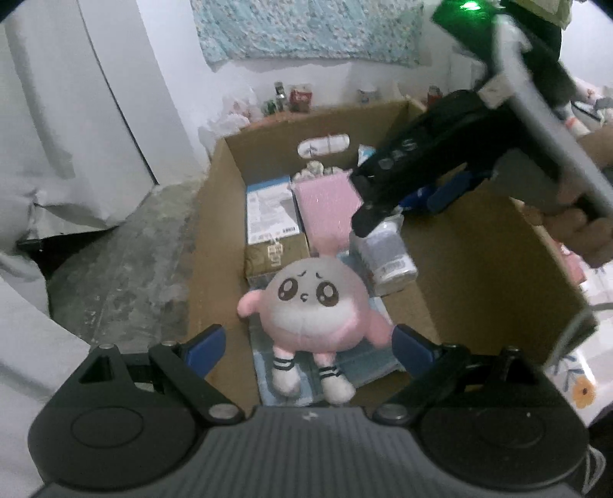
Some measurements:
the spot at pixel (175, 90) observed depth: 40.7 inches
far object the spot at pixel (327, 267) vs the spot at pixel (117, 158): the spot at pixel (117, 158)
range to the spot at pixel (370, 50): 49.4 inches
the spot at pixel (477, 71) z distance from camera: 42.1 inches
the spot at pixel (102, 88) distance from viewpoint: 33.2 inches
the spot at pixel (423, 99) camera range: 57.3 inches
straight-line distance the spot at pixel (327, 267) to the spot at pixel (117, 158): 50.9 inches
